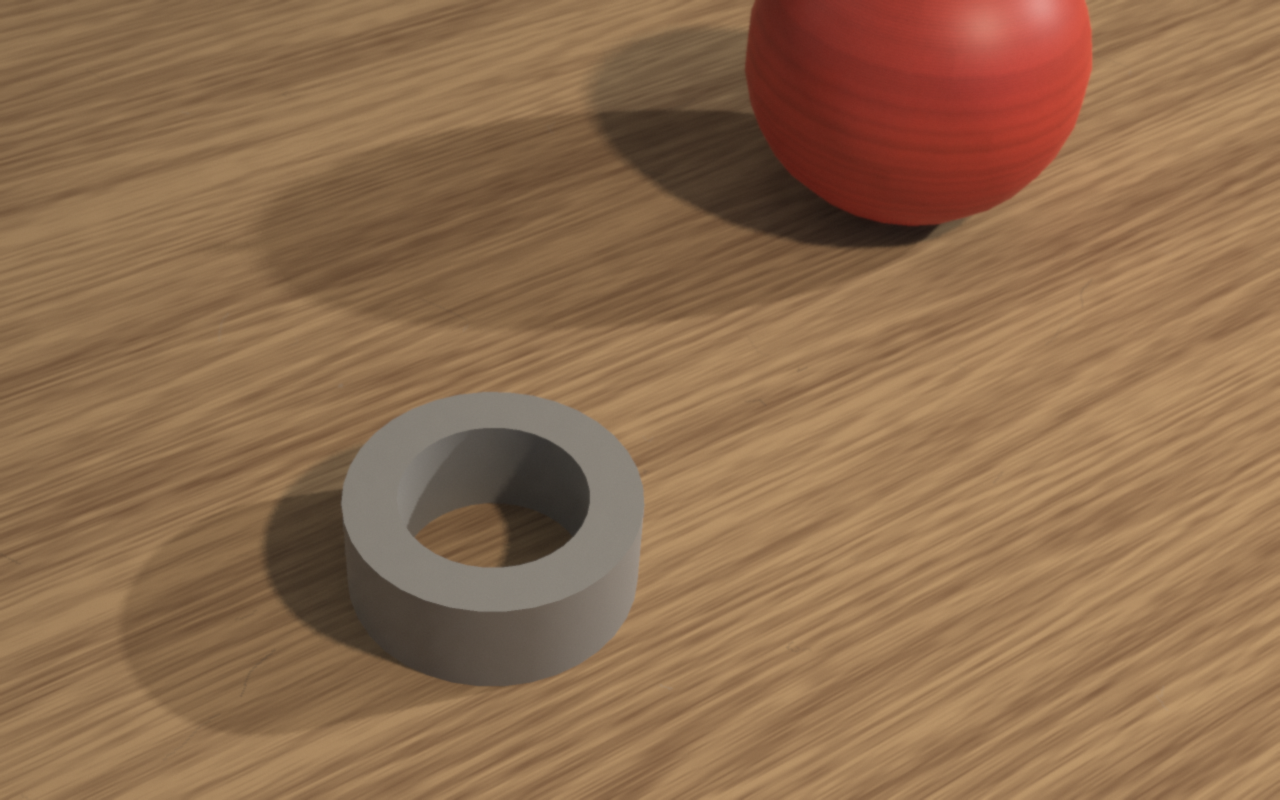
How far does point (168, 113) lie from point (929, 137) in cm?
17.3

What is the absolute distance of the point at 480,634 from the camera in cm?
27.5

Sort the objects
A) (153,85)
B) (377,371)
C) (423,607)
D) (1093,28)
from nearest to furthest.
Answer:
(423,607) → (377,371) → (153,85) → (1093,28)

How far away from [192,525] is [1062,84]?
18.8cm

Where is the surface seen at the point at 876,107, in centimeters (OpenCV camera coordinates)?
(4.6, -5.7, 34.0)

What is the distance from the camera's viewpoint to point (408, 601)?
0.901 feet

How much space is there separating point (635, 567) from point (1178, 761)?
3.68 inches

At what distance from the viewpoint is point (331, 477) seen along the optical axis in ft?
1.04

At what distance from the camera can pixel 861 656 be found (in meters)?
0.29

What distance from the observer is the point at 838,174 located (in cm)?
35.4

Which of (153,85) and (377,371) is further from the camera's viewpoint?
(153,85)

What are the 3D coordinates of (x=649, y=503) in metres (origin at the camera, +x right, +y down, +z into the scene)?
(0.002, 0.019, 0.316)

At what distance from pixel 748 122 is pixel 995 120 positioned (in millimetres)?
81

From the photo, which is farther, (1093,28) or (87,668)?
(1093,28)

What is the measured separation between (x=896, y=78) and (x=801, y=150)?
1.11 inches

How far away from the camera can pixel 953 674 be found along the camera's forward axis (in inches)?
11.50

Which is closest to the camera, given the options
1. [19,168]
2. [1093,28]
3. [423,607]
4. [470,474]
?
[423,607]

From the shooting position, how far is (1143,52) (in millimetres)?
441

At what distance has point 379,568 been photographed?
27.6 centimetres

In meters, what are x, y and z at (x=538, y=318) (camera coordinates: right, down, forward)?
(-0.020, -0.016, 0.352)

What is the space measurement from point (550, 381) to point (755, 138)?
0.10 meters

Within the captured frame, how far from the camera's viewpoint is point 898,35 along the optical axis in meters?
0.34
